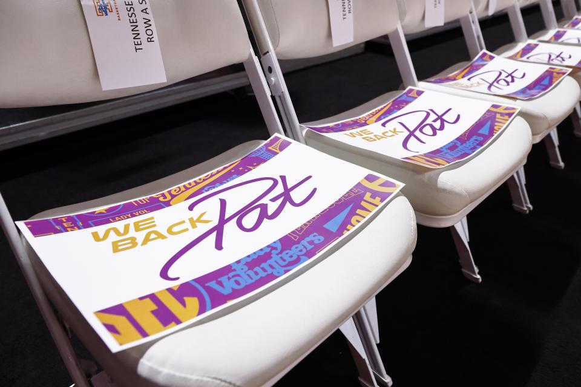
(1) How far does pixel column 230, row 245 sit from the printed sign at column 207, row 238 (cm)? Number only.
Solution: 3.3
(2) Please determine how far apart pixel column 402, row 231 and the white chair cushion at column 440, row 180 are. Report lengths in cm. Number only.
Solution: 14.6
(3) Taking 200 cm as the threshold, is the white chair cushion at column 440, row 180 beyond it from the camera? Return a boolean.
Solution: false
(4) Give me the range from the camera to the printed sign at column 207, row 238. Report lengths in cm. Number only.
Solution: 66.9
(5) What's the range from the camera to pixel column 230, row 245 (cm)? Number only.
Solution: 65.6
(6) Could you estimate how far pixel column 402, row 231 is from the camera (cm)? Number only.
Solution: 68.9
